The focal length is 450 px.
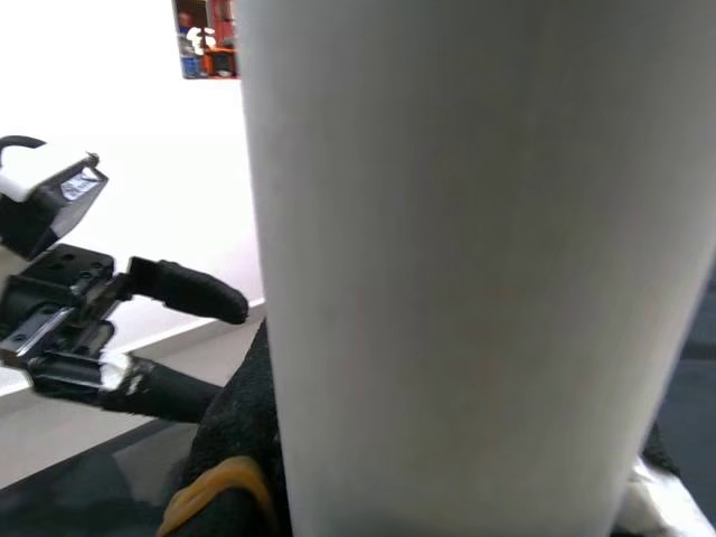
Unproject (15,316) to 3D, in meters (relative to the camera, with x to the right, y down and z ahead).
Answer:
(-0.152, 0.022, 0.195)

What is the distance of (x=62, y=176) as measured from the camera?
17.8cm

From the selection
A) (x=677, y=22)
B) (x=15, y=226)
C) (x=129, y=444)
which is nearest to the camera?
(x=677, y=22)

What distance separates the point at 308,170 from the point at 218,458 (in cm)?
4.3

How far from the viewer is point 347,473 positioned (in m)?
0.061

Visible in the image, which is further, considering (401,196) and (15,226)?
(15,226)

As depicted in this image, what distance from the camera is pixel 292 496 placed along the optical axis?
65 mm

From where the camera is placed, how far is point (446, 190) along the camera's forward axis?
0.044 metres

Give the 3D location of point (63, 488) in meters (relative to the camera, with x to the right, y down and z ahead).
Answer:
(-0.166, 0.123, 0.247)

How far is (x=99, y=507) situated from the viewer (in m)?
0.239

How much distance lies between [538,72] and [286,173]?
1.15 inches

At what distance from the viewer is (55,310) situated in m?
0.199

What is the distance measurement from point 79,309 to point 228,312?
75 millimetres

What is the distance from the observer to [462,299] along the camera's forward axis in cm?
4.8

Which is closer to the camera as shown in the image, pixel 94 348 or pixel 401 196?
pixel 401 196

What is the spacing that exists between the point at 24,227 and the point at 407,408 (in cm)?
18.3

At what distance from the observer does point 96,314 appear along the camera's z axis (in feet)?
0.731

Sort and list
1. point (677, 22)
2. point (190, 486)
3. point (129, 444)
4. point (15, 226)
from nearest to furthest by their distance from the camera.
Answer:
point (677, 22), point (190, 486), point (15, 226), point (129, 444)

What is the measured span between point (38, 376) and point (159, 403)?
1.87 inches

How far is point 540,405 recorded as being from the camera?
0.173 feet

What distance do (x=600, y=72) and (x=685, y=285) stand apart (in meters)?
0.027

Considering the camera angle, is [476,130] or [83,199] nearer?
[476,130]

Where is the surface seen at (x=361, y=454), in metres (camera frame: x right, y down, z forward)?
(0.000, 0.025, 0.059)
